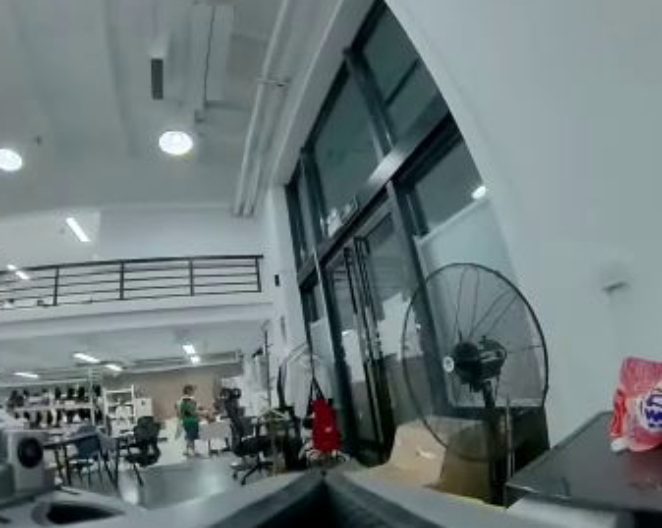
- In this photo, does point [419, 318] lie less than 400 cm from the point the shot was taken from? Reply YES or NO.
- YES.
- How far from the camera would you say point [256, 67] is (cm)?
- Roughly 393.7 cm.
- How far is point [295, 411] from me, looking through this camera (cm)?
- Roughly 319.7 cm.
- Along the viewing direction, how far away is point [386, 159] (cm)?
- Roughly 258.3 cm.
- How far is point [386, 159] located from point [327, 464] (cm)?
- Roughly 326.7 cm.
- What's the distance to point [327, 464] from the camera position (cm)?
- Roughly 290.2 cm.
